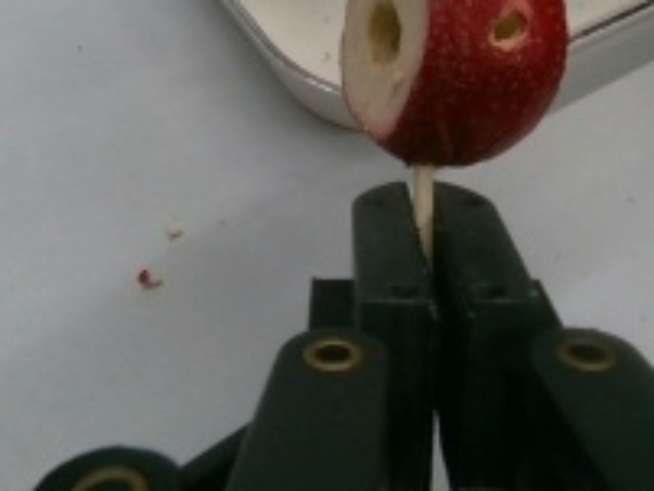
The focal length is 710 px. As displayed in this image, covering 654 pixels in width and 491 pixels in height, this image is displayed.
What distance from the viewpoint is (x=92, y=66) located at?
0.156 m

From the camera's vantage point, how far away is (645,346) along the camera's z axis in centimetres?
13.8

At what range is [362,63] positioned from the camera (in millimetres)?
88

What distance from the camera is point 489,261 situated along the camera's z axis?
0.081 meters

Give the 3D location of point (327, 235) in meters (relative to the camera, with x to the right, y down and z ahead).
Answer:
(0.000, -0.002, 0.142)

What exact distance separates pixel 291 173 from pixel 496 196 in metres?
0.044

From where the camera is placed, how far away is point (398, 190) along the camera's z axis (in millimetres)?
100

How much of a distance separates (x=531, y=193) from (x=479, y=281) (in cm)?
8.2

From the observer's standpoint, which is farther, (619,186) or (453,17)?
(619,186)

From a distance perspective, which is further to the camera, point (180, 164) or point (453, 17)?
point (180, 164)

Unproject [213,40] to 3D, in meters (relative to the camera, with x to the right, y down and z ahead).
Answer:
(-0.027, -0.048, 0.164)

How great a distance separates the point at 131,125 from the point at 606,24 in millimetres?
108

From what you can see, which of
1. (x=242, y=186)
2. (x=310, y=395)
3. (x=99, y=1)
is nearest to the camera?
(x=310, y=395)

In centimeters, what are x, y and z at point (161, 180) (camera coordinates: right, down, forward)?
(-3.4, -1.3, 14.4)

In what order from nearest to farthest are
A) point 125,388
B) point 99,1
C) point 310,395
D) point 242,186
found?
point 310,395 → point 125,388 → point 242,186 → point 99,1

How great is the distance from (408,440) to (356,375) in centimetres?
1.5

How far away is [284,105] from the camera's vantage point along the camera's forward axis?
0.514ft

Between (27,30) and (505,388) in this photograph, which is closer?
(505,388)

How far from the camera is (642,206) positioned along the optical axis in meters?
0.155

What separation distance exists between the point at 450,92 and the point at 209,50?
0.326 feet

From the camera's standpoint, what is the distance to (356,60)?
0.090 metres

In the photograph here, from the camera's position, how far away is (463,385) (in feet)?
0.246
